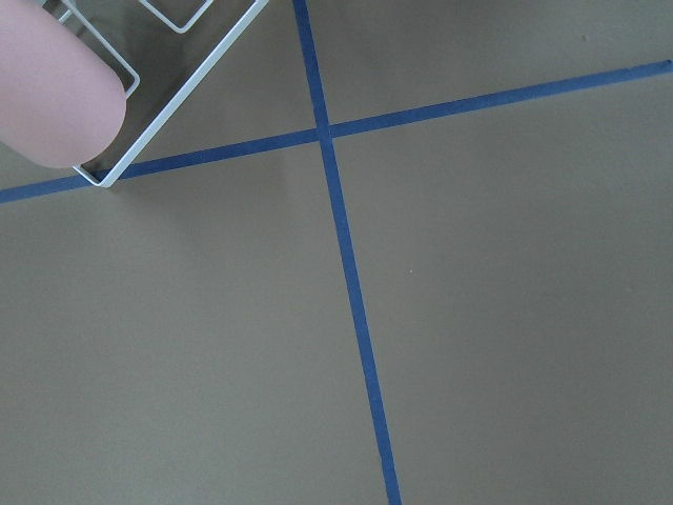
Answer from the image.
- What's the z-distance of the spot at pixel 428,41 from the camera, in inches?
- Approximately 14.5 in
- Give me the range from the camera to the spot at pixel 249,103. [inches]
- Approximately 14.5 in
- dist the spot at pixel 428,41 to the spot at pixel 568,132, in inches?
- Approximately 5.0 in
- how far is the spot at pixel 158,20 from the spot at pixel 249,103 in real life
[inches]
- Approximately 3.6 in
- The spot at pixel 577,429 — depth, in inches?
- Approximately 14.8 in
